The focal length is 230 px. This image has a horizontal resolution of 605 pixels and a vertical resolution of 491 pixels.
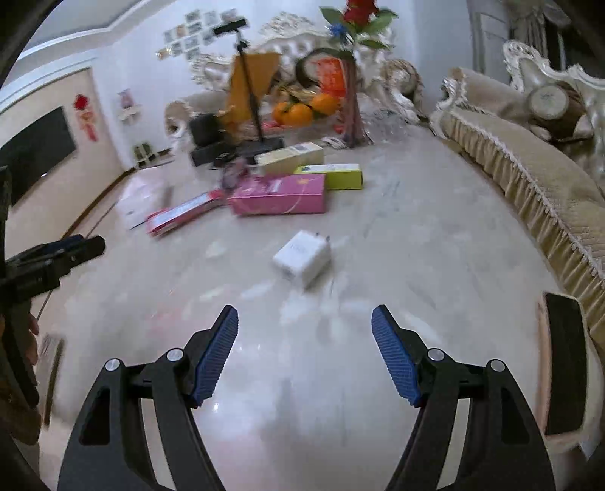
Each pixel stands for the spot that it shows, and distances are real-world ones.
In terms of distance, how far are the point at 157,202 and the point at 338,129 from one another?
0.441 m

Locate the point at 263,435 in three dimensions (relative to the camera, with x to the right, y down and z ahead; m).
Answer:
(-0.028, 0.124, 0.115)

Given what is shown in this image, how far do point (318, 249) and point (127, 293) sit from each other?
0.810 ft

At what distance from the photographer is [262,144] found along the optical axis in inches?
18.82

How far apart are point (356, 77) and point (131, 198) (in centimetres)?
48.4

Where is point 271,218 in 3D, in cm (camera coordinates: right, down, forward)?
(-4.4, -3.9, 29.1)

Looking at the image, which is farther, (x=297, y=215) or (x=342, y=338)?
(x=297, y=215)

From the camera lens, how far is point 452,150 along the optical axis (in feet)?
1.317

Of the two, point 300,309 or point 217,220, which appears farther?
point 217,220

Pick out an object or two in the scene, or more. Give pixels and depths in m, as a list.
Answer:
- table (416, 234): 0.231 m

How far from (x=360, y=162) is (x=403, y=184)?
0.330 feet

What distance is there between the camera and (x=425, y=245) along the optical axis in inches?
8.61

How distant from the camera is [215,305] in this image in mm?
202

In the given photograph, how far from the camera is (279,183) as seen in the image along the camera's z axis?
0.971ft

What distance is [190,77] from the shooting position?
2053mm

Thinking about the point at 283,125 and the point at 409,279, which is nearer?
the point at 409,279

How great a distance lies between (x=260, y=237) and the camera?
10.46 inches

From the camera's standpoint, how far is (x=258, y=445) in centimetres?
11.0
